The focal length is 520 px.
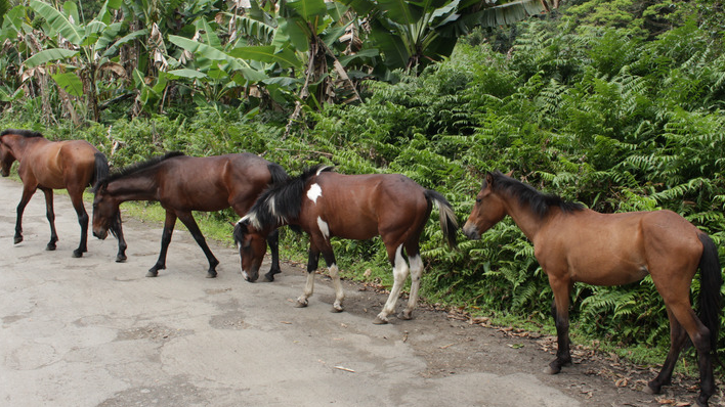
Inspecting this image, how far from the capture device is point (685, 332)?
3.96 m

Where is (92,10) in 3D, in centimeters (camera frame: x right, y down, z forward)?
(-1678, -1201, 3206)

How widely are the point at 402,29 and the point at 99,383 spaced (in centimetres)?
880

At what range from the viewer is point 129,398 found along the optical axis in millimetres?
3875

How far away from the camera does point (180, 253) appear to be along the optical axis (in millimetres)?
8487

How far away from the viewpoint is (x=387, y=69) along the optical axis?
37.0 ft

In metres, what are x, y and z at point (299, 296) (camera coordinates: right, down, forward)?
(-0.78, 1.14, 6.44)

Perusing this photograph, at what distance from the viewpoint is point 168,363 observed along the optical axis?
4.47 metres

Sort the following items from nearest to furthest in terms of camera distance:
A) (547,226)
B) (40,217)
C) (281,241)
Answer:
1. (547,226)
2. (281,241)
3. (40,217)

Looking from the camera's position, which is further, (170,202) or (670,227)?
(170,202)

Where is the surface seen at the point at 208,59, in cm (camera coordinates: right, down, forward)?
(-353, -330, 1189)

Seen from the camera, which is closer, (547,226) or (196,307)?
(547,226)

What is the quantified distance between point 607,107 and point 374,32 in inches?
224

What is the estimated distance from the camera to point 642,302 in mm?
4718

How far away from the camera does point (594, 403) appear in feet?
12.7

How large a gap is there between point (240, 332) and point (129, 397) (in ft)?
4.64

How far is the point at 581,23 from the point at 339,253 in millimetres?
26563

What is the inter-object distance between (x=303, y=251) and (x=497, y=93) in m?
3.92

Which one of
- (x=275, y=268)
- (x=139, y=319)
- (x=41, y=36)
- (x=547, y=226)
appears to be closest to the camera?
(x=547, y=226)

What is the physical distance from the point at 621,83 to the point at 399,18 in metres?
4.49

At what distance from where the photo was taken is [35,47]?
1665cm

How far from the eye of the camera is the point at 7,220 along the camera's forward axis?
10439mm

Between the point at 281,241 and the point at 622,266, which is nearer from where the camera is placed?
the point at 622,266
